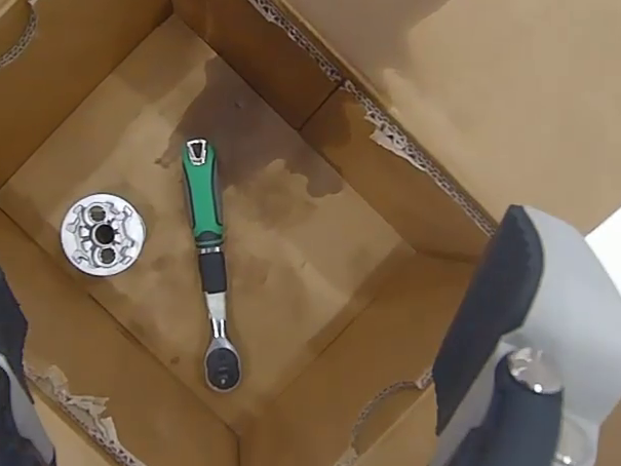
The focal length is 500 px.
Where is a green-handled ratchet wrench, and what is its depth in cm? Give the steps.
Position in the image: (198, 155)
Opposite edges: (197, 139), (225, 391)
Span in the image = √((225 − 197)² + (391 − 139)²) = 254 px
Actual span ≈ 19.7 cm
Distance from the camera = focal length × actual span / span in the image = 500 × 19.7 / 254 = 38.8 cm
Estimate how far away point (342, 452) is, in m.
0.273
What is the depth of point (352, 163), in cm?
36.0
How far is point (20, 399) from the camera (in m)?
0.085
